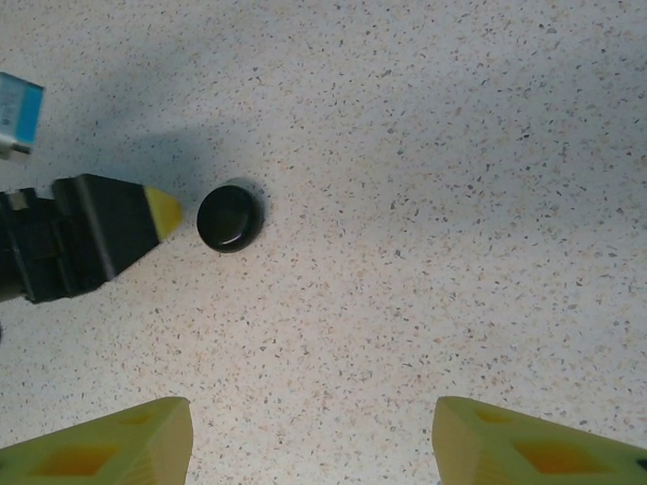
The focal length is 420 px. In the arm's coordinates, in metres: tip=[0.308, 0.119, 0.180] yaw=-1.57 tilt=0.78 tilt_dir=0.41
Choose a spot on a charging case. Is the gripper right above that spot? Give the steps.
Charging case: at (229, 218)
Spot straight below the gripper: (416, 385)
Offset right in the picture ≈ -0.118 m
Offset up in the picture ≈ 0.112 m
Picture right, in the arm's axes = (cos(yaw), sin(yaw)) = (cos(-1.57), sin(-1.57)) = (0.001, -1.000)
Picture up, in the arm's axes = (-sin(yaw), cos(yaw)) = (1.000, 0.001)
Move = offset right · picture right + offset up · picture up = -0.118 · (0.001, -1.000) + 0.112 · (1.000, 0.001) = (0.112, 0.118) m
Goal = tip + move = (0.308, 0.119) + (0.112, 0.118) = (0.420, 0.237) m
Distance to move = √(0.112² + 0.118²) = 0.163 m
Lined up (within 0.02 m)? 0.163 ≥ 0.02, so no
